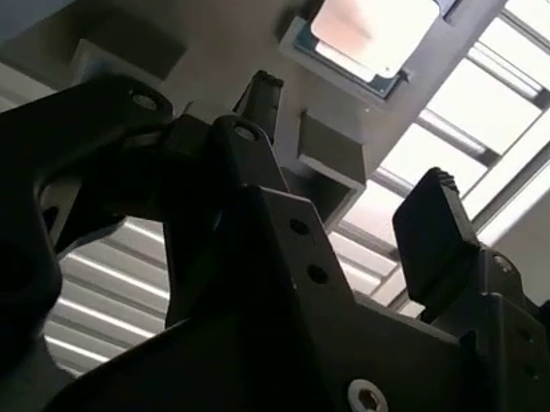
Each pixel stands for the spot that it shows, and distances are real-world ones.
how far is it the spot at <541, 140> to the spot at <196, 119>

8.1in

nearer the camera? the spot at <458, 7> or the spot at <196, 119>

The spot at <196, 119>

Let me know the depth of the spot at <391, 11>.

7.9in

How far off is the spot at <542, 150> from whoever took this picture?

10.3in

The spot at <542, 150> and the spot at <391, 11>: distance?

4.7in

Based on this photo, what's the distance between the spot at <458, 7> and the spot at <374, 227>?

5.2in

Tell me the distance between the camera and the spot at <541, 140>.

10.0in

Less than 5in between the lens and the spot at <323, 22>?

No

